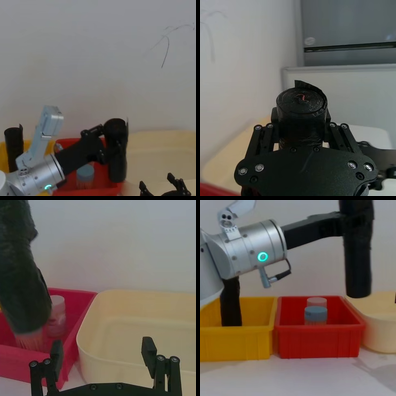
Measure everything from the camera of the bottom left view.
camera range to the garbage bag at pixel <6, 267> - 0.171 m
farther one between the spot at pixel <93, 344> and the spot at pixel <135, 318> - the spot at pixel <135, 318>
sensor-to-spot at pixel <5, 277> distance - 0.174 m
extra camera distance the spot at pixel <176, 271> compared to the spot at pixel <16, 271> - 0.258 m
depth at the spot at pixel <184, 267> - 0.423 m
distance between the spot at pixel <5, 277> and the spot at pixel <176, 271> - 0.371 m
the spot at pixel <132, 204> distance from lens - 0.390 m
